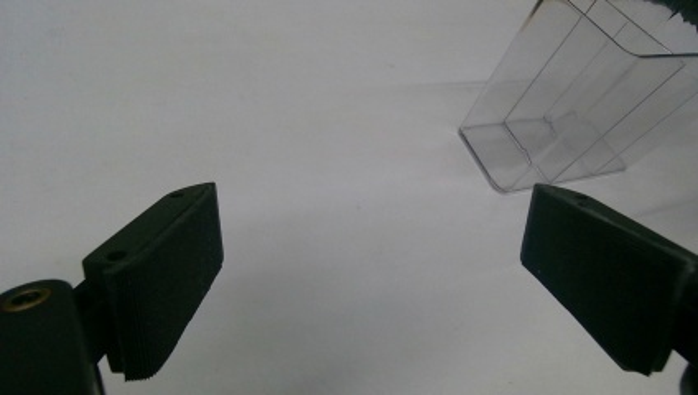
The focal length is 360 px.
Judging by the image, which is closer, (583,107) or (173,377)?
(173,377)

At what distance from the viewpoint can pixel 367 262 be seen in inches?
7.16

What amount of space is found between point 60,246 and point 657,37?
0.356 meters

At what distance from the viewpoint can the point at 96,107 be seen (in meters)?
0.201

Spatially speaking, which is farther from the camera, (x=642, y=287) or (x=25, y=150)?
(x=25, y=150)

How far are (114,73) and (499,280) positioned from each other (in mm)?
258

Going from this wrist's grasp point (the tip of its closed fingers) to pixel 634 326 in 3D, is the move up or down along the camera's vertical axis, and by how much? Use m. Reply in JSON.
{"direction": "down", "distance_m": 0.018}

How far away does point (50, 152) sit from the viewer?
0.590 ft

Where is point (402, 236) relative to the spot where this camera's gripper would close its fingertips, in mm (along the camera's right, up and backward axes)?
(19, -13, -82)

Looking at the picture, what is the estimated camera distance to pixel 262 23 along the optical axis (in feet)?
0.915

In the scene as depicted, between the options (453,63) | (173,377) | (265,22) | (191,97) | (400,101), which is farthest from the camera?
(453,63)

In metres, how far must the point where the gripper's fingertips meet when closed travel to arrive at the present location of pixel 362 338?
0.073

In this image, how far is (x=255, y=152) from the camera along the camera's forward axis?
207 millimetres

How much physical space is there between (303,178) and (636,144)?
211 millimetres

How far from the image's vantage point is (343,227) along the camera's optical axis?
191mm

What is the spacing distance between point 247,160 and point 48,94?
0.388 ft

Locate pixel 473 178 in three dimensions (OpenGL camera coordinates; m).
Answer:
(0.080, 0.013, -0.231)

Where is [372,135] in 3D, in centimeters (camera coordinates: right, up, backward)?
(1.5, 4.1, -23.4)

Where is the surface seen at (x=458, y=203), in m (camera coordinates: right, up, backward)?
(0.066, -0.003, -0.216)

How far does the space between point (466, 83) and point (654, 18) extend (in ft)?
0.388

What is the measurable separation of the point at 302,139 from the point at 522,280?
0.493 ft

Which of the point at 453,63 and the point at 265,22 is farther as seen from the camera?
the point at 453,63

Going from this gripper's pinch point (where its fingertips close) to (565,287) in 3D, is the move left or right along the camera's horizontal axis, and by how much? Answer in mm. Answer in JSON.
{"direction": "right", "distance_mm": 44}

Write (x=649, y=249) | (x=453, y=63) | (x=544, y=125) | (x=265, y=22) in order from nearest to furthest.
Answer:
(x=649, y=249)
(x=544, y=125)
(x=265, y=22)
(x=453, y=63)

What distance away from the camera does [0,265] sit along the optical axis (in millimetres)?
147

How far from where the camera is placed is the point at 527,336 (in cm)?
17.7

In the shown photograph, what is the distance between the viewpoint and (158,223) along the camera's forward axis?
0.073 meters
